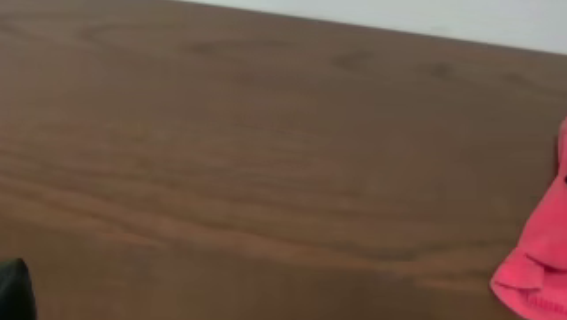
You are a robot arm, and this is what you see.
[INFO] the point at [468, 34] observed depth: 57.4 centimeters
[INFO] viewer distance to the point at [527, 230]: 35.8 centimeters
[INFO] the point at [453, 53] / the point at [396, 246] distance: 28.5 centimeters
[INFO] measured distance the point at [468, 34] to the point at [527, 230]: 28.0 centimeters
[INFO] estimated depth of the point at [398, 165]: 41.0 centimeters
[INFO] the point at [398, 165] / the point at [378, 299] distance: 12.3 centimeters
